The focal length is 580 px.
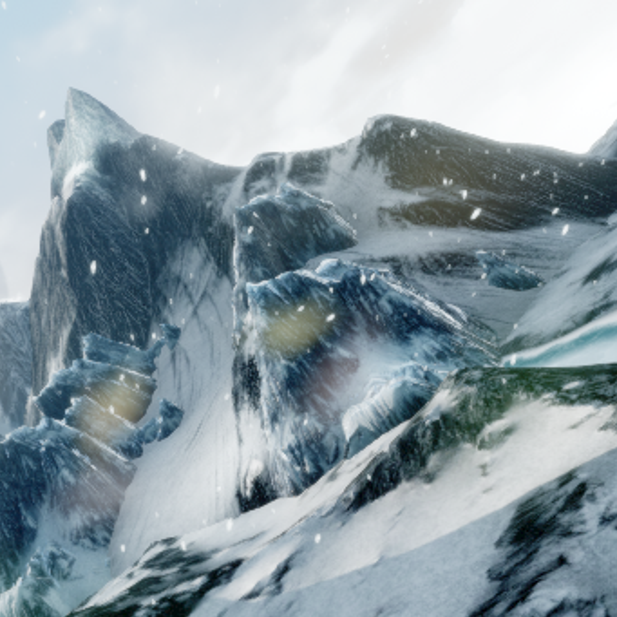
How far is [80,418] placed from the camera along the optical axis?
26.8 m

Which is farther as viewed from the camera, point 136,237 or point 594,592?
point 136,237

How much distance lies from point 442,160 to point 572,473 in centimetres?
2442

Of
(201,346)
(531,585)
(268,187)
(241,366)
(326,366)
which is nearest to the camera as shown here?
(531,585)

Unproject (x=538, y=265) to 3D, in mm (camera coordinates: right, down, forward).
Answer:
(7590, -1269, 21820)

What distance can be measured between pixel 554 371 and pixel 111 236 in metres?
37.5

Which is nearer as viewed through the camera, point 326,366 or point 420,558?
point 420,558

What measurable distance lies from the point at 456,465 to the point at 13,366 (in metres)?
71.4

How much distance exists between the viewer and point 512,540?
20.2ft

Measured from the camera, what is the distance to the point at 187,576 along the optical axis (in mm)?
11866

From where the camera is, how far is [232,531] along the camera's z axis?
1507cm

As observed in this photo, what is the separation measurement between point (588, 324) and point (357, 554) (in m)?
8.82

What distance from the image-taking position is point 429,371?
15.0 meters

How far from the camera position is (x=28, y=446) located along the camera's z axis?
2371 cm

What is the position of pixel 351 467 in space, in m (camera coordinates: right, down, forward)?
(0.89, 3.43, 12.33)

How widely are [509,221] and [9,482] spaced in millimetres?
23442

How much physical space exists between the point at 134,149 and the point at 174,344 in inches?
810

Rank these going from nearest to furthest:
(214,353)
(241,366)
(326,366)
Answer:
(326,366) → (241,366) → (214,353)

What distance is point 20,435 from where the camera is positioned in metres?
24.5

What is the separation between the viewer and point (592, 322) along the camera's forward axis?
47.5ft

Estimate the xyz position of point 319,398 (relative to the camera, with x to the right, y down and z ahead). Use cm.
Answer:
(24, 262, 1657)

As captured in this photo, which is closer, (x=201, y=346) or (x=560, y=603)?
(x=560, y=603)

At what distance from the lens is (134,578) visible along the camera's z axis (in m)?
13.7
